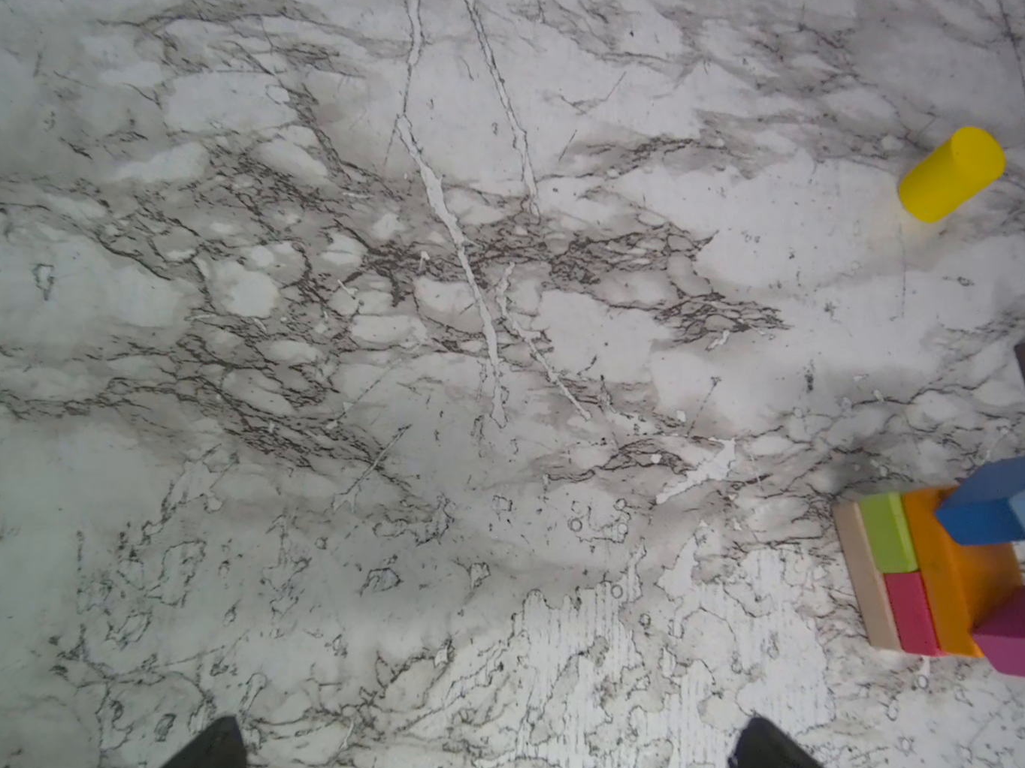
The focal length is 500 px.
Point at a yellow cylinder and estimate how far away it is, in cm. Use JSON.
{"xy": [966, 164], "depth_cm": 24.9}
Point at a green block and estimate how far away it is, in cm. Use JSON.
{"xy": [885, 520], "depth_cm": 20.7}
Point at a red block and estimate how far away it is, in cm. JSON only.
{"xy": [905, 583], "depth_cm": 20.2}
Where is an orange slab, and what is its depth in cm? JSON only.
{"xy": [971, 576], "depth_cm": 18.4}
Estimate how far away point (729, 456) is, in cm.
23.3
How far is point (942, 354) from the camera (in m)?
0.26
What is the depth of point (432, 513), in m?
0.21
